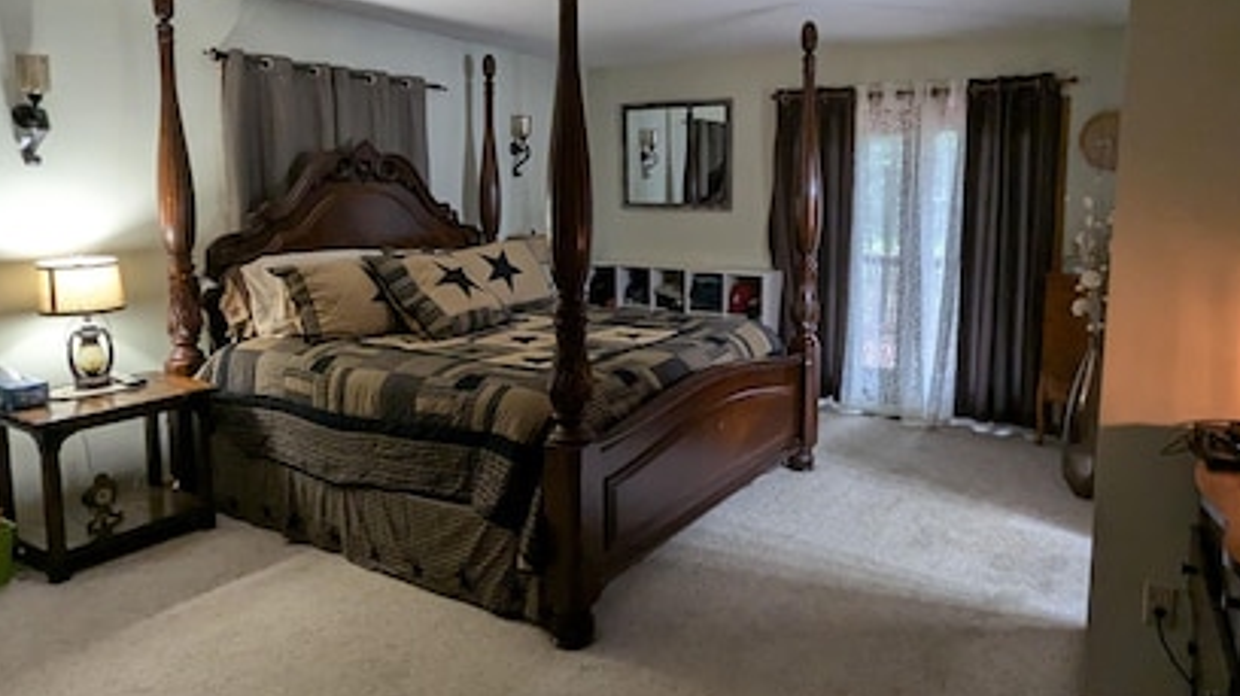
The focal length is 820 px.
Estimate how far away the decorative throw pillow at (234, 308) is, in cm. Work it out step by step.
Opposite edges: (230, 267), (239, 339)
True span ≈ 33.4 cm
Span in pixels = √((239 − 230)² + (339 − 267)²) = 73 px
Depth = focal length × true span / span in pixels = 820 × 33.4 / 73 = 375.2 cm
